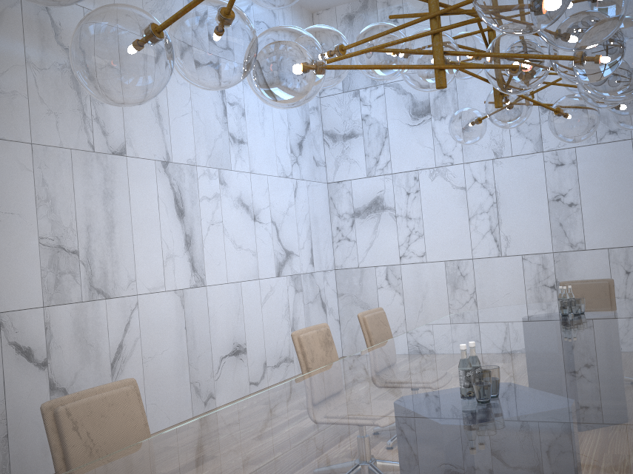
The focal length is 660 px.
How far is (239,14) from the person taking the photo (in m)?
2.00

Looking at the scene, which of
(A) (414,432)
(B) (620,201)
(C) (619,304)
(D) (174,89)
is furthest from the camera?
(B) (620,201)

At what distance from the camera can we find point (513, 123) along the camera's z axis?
13.0ft

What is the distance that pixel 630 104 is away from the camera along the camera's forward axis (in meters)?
3.88

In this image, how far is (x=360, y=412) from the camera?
2.52 metres

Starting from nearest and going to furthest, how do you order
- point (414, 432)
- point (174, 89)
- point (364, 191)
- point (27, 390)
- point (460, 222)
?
point (414, 432) < point (27, 390) < point (174, 89) < point (460, 222) < point (364, 191)

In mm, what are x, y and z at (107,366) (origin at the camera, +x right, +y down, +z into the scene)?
(-1740, 1080, 5502)

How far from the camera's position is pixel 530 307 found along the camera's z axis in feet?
18.9

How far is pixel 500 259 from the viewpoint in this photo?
8.33 metres

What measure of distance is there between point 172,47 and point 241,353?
5652mm

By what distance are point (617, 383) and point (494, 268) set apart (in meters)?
5.86

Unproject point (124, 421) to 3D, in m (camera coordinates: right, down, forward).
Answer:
(-0.79, 0.76, 2.70)

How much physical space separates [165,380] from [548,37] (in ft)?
16.4

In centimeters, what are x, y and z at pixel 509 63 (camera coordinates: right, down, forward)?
(80, -72, 271)

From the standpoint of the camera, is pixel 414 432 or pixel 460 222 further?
pixel 460 222

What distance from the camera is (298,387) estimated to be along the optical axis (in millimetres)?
3106

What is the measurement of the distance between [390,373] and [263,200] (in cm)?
488

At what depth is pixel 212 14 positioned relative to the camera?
76.9 inches

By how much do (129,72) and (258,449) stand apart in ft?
4.04

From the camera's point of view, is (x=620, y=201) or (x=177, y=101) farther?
(x=620, y=201)

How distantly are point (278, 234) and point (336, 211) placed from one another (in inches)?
60.3

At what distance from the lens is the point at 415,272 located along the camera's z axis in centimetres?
886

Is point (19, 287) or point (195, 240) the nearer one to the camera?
point (19, 287)
